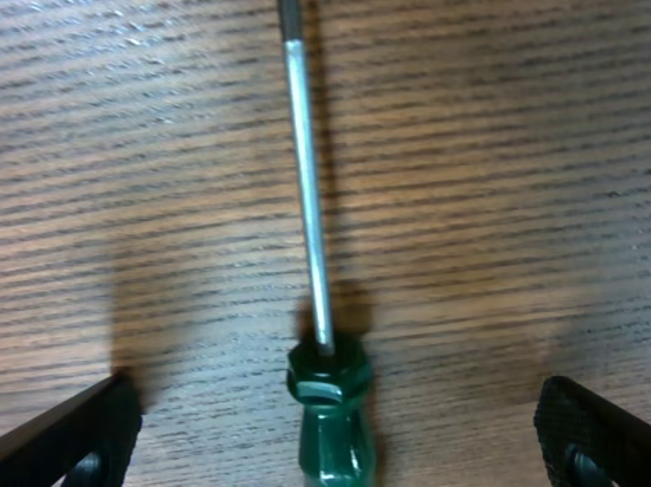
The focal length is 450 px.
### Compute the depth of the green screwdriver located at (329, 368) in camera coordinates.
Approximately 0.079 m

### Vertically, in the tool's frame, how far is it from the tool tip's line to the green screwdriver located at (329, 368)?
Up 0.017 m

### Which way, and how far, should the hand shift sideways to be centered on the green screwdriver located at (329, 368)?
Left 0.001 m

